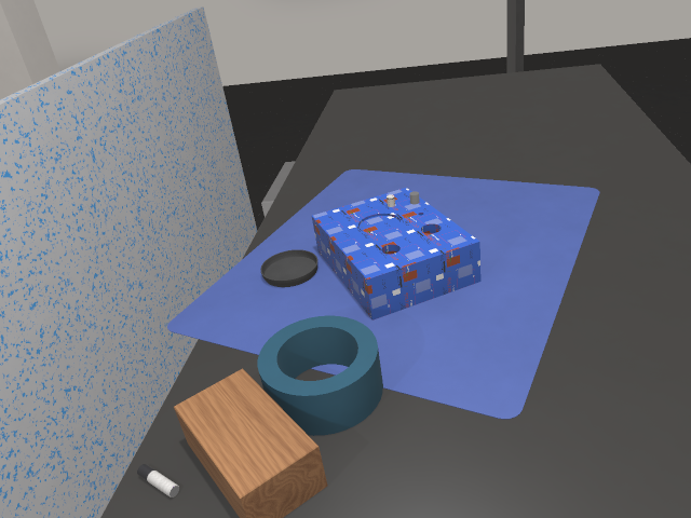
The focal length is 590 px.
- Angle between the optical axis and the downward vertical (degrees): 59
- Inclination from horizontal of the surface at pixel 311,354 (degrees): 90
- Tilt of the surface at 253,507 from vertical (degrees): 0
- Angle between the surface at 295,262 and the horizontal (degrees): 0
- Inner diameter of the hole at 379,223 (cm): 5.3
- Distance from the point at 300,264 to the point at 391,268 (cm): 17.2
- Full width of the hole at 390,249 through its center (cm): 2.2
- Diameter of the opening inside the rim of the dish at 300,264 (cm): 7.2
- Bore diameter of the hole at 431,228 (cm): 2.4
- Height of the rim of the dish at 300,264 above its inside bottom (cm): 0.9
